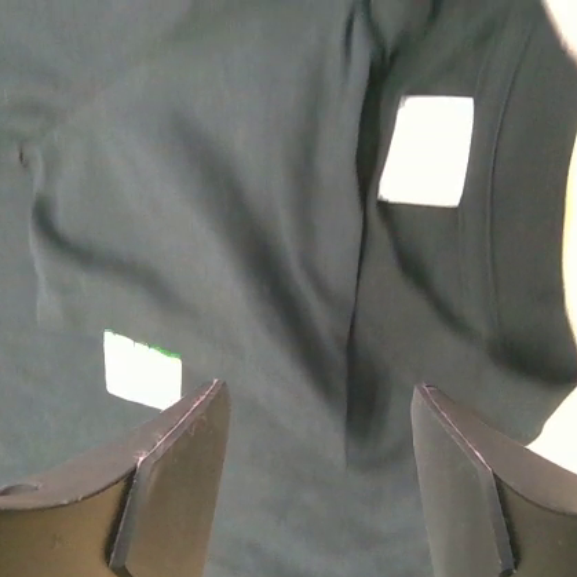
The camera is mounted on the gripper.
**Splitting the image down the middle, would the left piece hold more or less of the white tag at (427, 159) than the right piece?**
less

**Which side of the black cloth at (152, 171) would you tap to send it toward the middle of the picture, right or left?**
left

